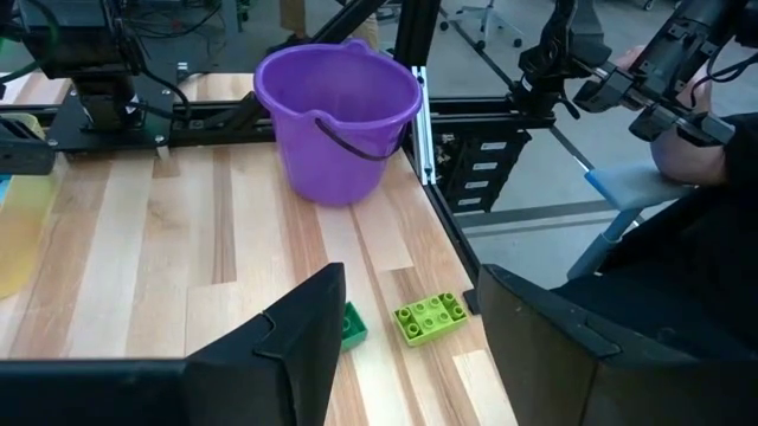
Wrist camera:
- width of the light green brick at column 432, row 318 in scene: 0.035 metres.
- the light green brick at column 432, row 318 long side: 0.064 metres.
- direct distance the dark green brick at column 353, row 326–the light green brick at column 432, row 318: 0.072 metres.
